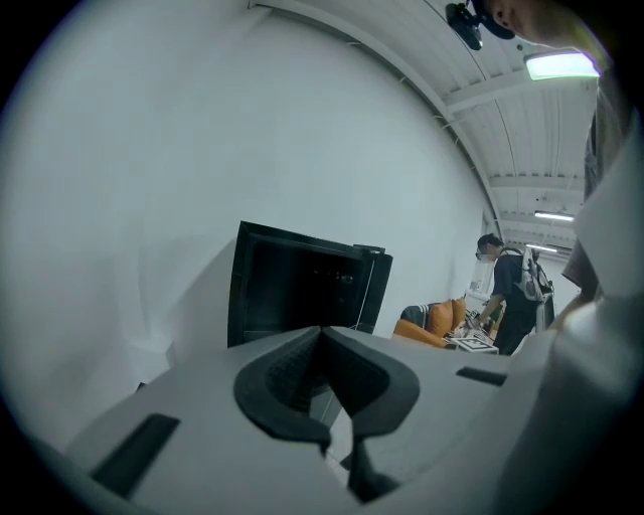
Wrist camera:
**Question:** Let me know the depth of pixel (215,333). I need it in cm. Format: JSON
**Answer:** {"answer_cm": 65.2}

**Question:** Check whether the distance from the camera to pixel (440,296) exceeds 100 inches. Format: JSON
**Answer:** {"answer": false}

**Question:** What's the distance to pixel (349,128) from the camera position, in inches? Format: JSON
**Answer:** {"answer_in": 30.6}

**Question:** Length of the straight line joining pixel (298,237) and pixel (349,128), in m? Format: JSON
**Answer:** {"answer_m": 0.912}

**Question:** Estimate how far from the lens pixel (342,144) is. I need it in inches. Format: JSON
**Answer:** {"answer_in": 30.5}

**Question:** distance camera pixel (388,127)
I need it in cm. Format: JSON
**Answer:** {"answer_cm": 91.1}

